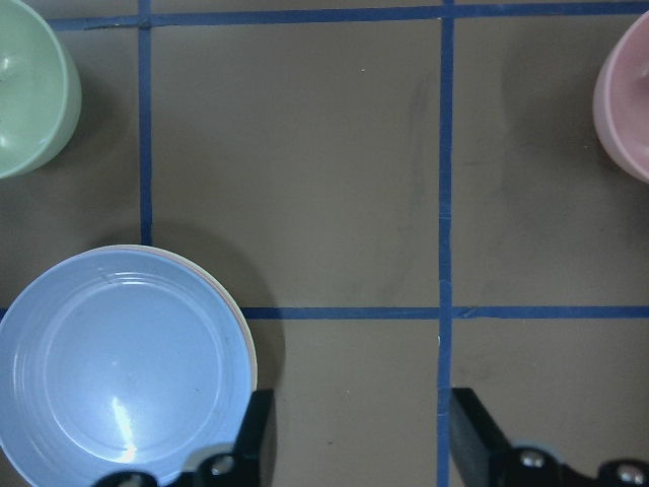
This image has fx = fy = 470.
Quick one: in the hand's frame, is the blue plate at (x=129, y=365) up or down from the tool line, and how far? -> 6.4 cm down
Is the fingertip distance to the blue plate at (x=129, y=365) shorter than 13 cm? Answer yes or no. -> no
